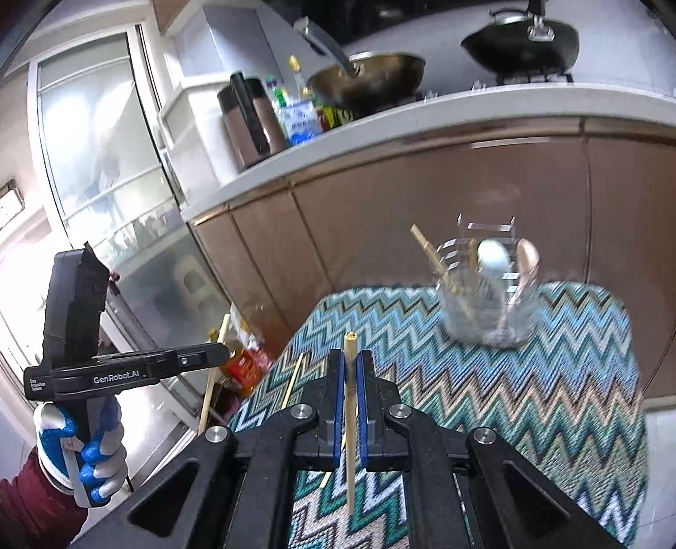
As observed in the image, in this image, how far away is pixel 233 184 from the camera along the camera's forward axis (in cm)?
64.9

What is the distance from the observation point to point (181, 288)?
107.9cm

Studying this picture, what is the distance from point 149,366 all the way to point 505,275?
36.9 centimetres

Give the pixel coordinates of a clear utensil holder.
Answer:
(486,305)

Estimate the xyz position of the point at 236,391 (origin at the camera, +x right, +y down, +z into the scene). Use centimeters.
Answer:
(-46.1, 51.4, 108.0)

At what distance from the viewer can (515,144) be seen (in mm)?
306

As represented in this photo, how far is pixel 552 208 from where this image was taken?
1.055 feet

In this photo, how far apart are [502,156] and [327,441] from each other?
1.392ft

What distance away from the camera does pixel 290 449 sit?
2.43 inches

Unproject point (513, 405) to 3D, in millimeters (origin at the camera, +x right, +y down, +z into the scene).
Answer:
(209, 154, 248)

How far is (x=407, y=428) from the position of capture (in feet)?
0.22

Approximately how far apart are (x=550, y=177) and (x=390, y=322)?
37.3 centimetres

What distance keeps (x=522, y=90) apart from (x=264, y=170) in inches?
20.85

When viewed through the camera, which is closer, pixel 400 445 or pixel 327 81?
pixel 400 445

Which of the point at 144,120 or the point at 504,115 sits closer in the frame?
the point at 504,115

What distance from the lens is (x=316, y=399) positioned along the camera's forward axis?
87 millimetres

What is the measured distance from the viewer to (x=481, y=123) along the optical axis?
315 millimetres

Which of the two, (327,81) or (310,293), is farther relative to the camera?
(310,293)
